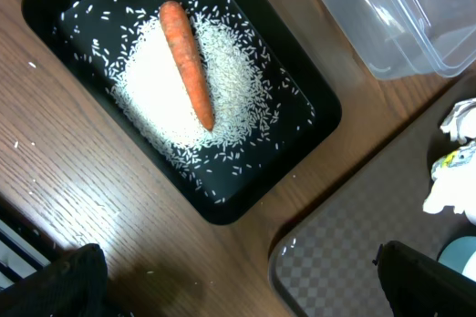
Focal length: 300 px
For the fingers to point right at the orange carrot at (174,20), the wrist-cam view says move up.
Distance from the claw tips to the black tray at (309,103) is estimated at 0.278 m.
Horizontally, the orange carrot at (174,20) is offset from the gripper to the left.
Along the camera's viewing axis, the orange carrot at (174,20) is 0.280 m out.
